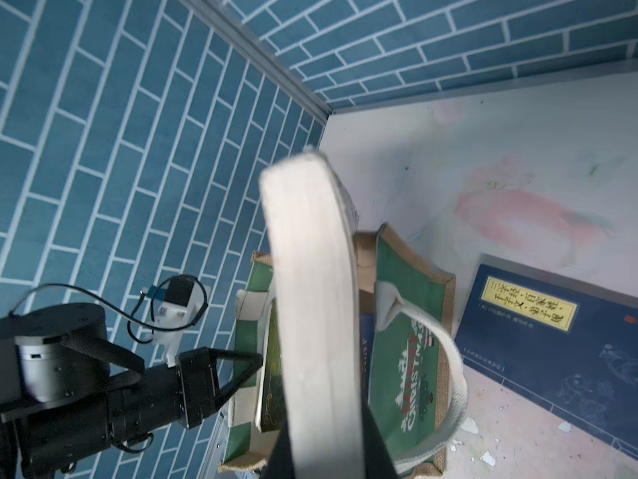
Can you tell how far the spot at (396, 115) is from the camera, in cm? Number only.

53.7

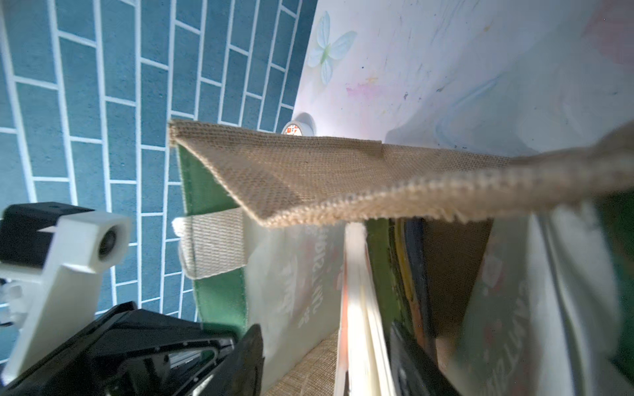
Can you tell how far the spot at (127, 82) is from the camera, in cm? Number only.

33.0

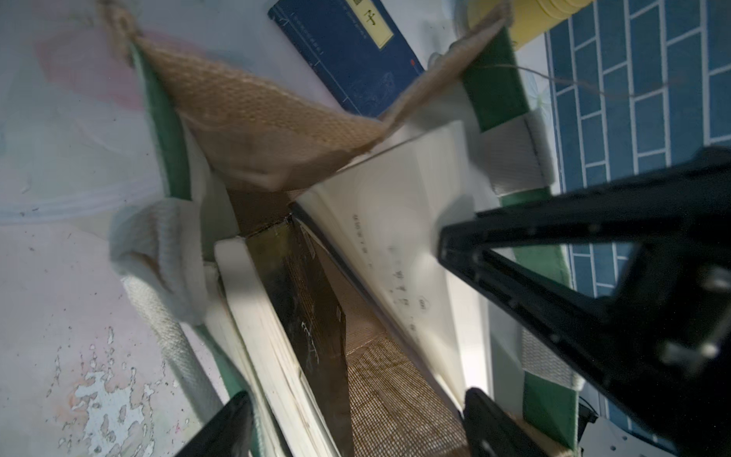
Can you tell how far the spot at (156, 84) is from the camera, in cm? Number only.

7.4

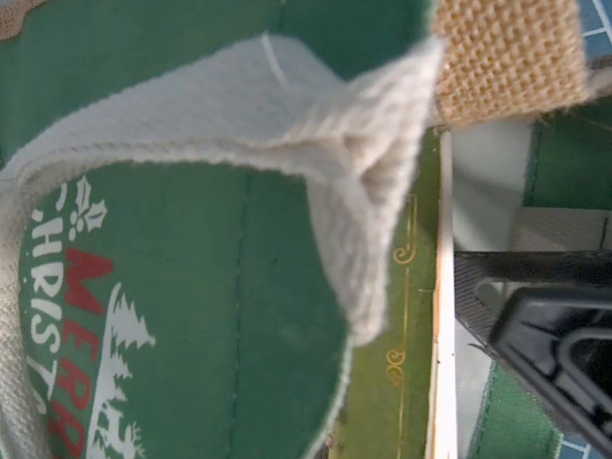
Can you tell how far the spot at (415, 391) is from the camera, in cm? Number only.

15.2

